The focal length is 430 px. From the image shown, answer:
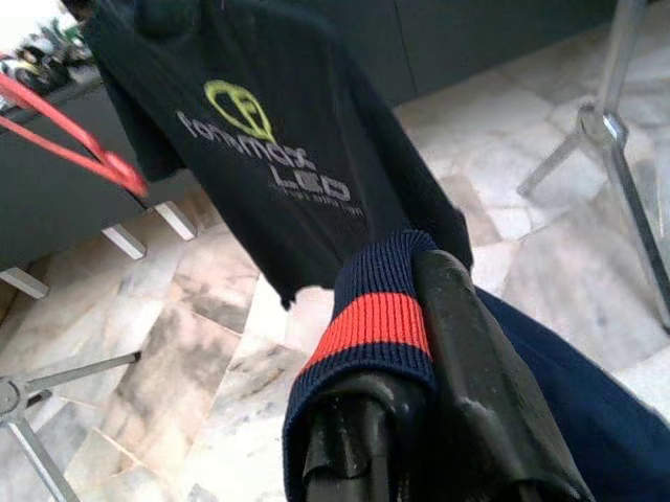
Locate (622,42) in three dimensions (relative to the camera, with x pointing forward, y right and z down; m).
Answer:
(0.532, 0.357, -0.256)

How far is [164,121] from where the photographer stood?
51.0cm

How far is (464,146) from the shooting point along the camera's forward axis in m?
1.148

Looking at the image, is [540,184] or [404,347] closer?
[404,347]

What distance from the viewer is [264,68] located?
12.33 inches

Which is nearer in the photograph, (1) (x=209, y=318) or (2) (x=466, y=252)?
(2) (x=466, y=252)

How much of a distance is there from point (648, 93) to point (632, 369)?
72.0 cm

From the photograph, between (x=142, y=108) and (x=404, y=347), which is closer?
(x=404, y=347)

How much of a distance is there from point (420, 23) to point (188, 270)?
870mm

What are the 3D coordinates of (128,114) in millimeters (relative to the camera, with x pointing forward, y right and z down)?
(514, -255, -161)

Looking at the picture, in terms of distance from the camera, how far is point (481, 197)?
3.361ft

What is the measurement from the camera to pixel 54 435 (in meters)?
1.024

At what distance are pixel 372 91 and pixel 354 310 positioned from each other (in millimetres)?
231

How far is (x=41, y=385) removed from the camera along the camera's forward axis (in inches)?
32.39

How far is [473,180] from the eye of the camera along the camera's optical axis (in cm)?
106.4

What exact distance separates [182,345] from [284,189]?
71.9 cm

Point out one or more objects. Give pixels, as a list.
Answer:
- red-striped ribbed band (372,324)

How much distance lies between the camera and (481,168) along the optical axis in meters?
1.078
